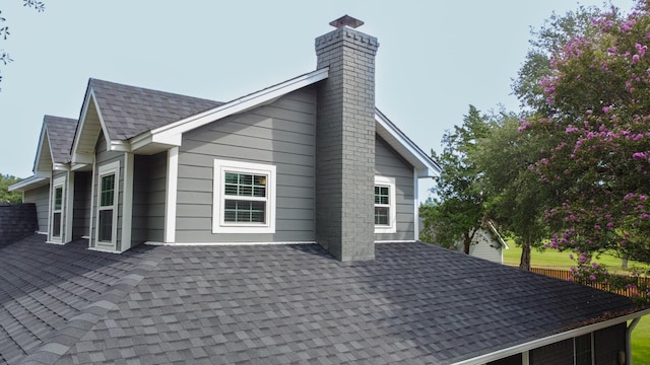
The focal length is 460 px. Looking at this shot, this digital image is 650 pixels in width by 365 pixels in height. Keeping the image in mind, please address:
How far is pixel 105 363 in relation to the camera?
398 centimetres

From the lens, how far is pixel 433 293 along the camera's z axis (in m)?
7.46

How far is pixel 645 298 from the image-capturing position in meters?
10.6

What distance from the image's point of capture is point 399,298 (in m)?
6.95

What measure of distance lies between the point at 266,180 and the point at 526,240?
48.2ft

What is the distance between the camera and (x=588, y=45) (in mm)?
10477

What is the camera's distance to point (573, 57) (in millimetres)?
10555

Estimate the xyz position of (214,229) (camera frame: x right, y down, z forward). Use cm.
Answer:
(-175, 75, 729)

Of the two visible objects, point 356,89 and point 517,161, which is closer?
point 356,89

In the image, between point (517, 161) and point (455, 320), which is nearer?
point (455, 320)

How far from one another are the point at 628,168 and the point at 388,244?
18.0 ft

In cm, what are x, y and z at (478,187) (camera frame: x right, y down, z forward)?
(684, 20, 2044)

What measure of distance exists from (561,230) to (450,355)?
298 inches

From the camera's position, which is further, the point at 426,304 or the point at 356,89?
the point at 356,89

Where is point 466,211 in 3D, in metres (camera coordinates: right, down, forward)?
(6.98, 1.43, 22.66)

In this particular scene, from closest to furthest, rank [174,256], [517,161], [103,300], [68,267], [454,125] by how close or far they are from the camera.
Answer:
1. [103,300]
2. [174,256]
3. [68,267]
4. [517,161]
5. [454,125]

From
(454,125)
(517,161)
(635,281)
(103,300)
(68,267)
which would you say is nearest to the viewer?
(103,300)

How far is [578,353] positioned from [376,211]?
4.82 m

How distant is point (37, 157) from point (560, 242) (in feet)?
44.4

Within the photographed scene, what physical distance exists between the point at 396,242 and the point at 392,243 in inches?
7.6

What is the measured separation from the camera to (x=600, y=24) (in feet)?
36.0

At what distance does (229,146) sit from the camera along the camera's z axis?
761 cm

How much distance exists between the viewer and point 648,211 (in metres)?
8.97
